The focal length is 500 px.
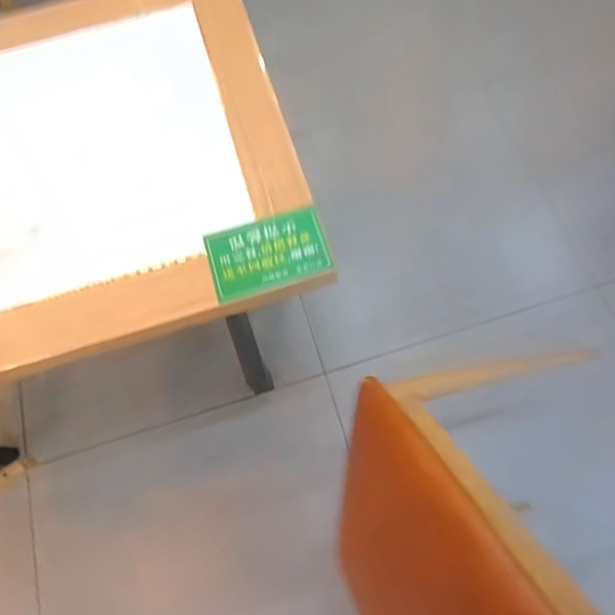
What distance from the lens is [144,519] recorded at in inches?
48.68

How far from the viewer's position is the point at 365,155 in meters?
2.020

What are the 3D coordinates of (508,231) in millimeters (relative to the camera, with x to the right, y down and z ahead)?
(718, -270, 1731)

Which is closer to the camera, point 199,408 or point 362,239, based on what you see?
point 199,408

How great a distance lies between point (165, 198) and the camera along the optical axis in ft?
2.517

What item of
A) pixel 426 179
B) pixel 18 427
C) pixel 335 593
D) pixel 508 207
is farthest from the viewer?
pixel 426 179

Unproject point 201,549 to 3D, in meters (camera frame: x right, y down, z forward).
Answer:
(-0.259, 0.597, 1.218)

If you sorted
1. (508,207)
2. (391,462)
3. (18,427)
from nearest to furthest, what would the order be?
(391,462)
(18,427)
(508,207)

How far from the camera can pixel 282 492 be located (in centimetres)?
120.7

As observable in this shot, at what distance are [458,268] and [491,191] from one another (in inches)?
12.54

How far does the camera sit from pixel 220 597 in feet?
3.890

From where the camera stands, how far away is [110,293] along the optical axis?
0.701 m

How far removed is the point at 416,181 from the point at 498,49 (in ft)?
1.723

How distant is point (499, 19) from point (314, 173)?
0.877m

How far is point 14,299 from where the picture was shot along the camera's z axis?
2.137 ft

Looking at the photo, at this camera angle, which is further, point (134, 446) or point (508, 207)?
point (508, 207)

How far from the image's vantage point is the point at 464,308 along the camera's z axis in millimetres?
1971

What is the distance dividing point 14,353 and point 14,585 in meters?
0.833

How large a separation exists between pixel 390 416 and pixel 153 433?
813mm

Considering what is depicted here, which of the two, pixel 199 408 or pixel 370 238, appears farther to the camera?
pixel 370 238

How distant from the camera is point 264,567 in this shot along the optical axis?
46.95 inches

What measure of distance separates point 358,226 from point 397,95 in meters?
0.519

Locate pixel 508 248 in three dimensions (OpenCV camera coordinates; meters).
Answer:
(0.725, -0.210, 1.752)
